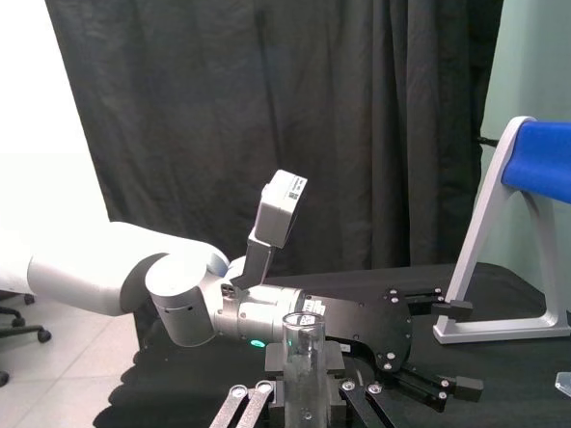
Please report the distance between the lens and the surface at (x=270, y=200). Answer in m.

about 0.254 m

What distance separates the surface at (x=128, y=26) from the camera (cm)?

about 117.0 cm

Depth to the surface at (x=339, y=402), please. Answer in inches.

about 5.6 in

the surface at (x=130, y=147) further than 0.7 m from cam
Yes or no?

yes

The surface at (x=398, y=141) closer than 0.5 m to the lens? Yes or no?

no

